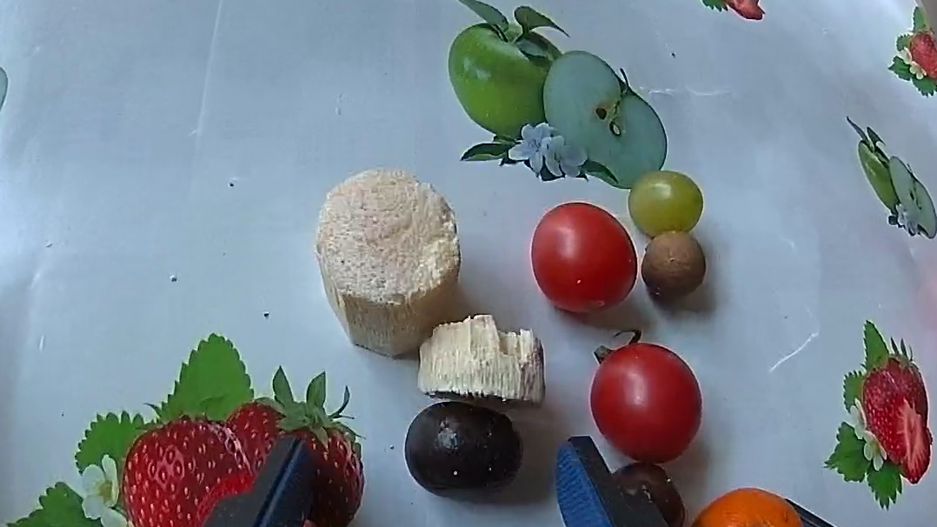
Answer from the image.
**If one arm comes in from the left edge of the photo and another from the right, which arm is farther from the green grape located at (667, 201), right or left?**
Left.

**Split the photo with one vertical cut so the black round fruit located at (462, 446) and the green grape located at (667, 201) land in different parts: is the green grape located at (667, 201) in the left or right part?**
Right.

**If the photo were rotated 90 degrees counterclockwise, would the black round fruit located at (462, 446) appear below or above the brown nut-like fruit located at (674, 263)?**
Below.

